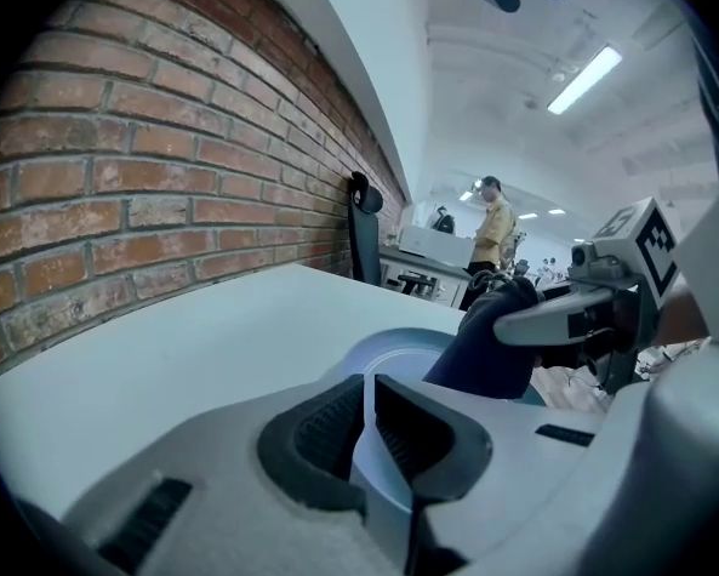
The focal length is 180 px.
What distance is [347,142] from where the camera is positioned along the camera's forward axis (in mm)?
681

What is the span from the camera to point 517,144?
1797mm

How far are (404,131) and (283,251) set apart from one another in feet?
3.660

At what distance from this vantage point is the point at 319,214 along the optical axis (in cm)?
68.0

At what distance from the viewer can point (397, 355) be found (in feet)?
0.808

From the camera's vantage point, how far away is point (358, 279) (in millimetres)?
786

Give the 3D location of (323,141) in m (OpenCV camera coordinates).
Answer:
(-0.134, -0.515, 0.541)

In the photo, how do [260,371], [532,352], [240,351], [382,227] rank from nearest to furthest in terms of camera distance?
[532,352] < [260,371] < [240,351] < [382,227]

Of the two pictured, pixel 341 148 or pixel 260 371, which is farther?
pixel 341 148

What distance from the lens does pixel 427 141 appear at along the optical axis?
214.5 cm

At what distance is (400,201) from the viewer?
7.519ft

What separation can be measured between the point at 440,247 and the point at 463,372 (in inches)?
57.98

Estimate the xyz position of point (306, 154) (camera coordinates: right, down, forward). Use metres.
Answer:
(-0.172, -0.418, 0.494)

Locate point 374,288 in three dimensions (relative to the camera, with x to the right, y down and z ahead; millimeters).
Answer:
(42, 0, 534)

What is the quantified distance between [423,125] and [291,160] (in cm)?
205.4

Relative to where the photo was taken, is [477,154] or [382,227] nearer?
[382,227]

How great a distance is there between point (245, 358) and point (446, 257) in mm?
1539

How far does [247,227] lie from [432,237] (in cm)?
139.7

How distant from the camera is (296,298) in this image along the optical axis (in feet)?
1.257

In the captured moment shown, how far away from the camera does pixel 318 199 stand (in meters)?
0.641

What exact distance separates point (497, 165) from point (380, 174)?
93.30 inches

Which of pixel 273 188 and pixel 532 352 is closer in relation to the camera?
pixel 532 352

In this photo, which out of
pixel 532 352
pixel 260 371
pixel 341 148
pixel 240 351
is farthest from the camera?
pixel 341 148
